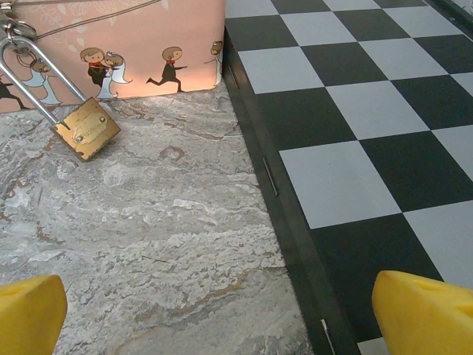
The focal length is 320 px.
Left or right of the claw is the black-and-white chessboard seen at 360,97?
Right

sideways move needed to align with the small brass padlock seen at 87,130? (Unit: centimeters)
7 centimeters to the left

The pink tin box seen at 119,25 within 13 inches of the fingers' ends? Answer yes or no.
Yes

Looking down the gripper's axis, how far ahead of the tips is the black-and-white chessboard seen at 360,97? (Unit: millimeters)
99 millimeters

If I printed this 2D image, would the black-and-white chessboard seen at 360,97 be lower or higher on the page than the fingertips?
Higher

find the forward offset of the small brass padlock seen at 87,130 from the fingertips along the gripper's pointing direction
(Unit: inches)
4 inches

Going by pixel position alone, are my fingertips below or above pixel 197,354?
Above

